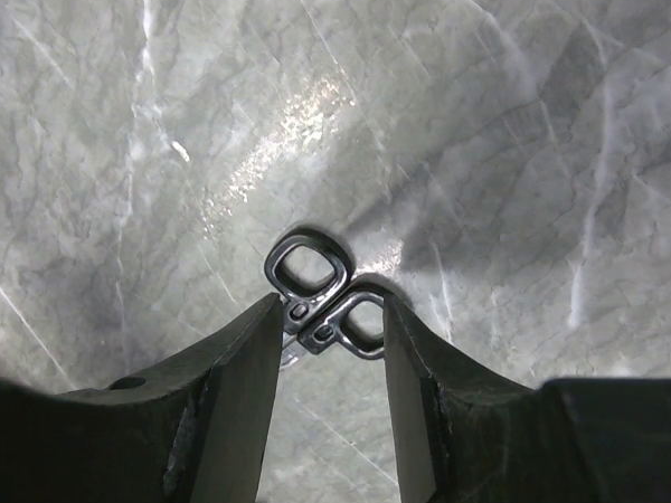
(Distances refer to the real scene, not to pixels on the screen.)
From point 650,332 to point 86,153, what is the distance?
0.727 feet

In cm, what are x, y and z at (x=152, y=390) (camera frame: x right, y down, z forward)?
(-2.9, 2.2, 7.0)

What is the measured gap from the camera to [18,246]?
0.725 ft

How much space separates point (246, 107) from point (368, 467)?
18.1 cm

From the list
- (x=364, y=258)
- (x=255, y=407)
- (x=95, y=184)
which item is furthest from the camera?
(x=95, y=184)

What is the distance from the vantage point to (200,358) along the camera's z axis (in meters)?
0.091

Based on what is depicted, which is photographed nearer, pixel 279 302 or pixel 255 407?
pixel 255 407

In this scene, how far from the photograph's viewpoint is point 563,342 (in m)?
0.157

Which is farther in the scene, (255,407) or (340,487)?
(340,487)

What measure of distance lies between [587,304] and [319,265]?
3.80 inches

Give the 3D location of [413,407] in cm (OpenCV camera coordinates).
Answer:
(1.4, 2.9, 8.1)

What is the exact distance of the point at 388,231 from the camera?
0.157 meters

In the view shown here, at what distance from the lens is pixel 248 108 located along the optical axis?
0.150 m

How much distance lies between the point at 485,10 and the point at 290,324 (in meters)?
0.133

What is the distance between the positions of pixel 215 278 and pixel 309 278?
4.4 cm

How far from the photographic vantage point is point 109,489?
0.051 metres

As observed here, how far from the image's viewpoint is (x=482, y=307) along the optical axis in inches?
6.28

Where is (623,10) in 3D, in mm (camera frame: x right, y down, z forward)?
(73, -61, 108)

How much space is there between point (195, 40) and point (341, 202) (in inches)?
2.84

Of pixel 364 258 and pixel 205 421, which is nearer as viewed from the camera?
pixel 205 421

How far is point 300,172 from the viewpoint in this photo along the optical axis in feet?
0.511

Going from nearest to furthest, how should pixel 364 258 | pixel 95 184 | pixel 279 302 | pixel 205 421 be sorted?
pixel 205 421
pixel 279 302
pixel 364 258
pixel 95 184

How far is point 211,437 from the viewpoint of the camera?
76 millimetres
